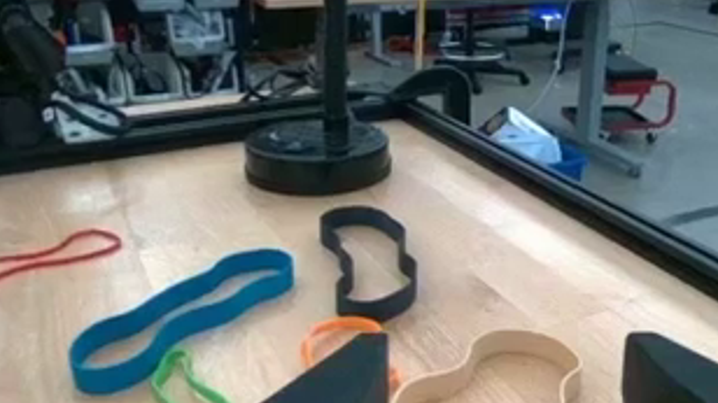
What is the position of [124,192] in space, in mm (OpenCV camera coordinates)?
(-189, -7, 639)

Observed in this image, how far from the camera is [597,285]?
1.509 feet

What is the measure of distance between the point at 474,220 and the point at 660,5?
18.958 feet

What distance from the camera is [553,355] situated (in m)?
0.38

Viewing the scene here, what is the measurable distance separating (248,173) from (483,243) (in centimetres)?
22.8

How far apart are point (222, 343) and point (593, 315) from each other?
0.21 metres

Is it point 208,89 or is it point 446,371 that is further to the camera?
point 208,89

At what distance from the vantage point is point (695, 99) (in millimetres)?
3741

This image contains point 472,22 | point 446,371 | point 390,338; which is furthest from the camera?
point 472,22

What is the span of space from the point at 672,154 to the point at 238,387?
2941 millimetres

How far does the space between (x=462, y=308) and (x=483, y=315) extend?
1.5 centimetres

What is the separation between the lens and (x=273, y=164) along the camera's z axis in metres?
0.62

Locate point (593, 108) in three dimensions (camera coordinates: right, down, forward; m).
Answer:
(0.929, -0.369, 2.950)

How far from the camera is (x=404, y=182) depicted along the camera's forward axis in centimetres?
64.0

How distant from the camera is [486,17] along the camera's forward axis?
3.54 meters

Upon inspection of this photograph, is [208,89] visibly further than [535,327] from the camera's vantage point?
Yes

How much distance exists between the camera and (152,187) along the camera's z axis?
0.65 m

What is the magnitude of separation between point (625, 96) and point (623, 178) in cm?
56.4

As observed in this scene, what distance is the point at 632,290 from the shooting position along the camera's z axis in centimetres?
45.2

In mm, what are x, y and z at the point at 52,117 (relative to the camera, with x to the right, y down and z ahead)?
(-275, -75, 716)

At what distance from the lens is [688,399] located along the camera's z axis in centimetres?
8.2

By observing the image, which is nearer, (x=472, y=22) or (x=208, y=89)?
(x=208, y=89)

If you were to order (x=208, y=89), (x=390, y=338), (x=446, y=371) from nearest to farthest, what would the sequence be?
(x=446, y=371) < (x=390, y=338) < (x=208, y=89)
